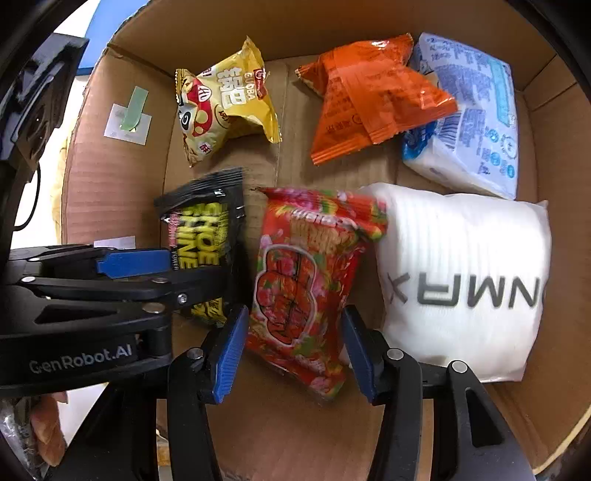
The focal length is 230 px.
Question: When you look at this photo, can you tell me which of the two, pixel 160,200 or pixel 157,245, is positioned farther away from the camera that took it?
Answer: Pixel 157,245.

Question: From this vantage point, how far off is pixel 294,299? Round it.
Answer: Its depth is about 11cm.

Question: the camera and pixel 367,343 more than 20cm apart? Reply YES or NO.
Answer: NO.

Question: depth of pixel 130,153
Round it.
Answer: Estimated at 14cm.

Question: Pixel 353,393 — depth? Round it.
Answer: Close to 12cm.

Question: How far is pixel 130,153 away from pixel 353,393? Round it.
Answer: Around 24cm.

